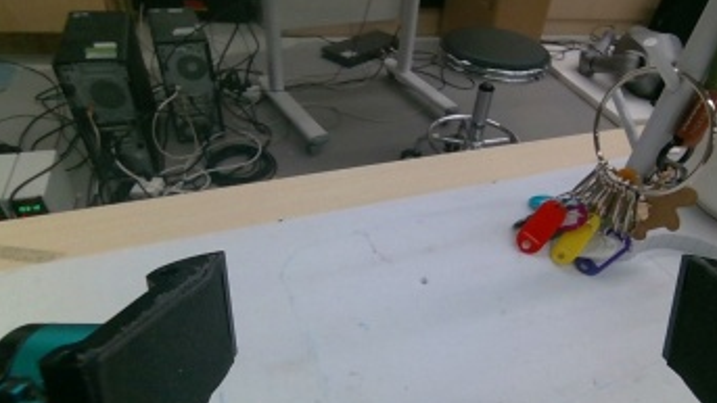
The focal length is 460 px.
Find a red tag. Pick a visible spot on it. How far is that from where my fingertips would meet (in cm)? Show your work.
Where the fingertips would meet: pixel (442, 276), depth ≈ 11.4 cm
Red tag: pixel (546, 220), depth ≈ 35.3 cm
Forward = object depth - fingertip depth = 35.3 - 11.4 = 23.9 cm
Right of the fingertips ≈ 10.2 cm
Down from the fingertips ≈ -2.8 cm
Straight-line distance = √(forward² + right² + down²) = √(23.9² + 10.2² + (-2.8)²) = 26.1 cm
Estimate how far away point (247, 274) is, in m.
0.31
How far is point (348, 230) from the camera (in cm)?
35.3
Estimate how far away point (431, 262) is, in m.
0.34
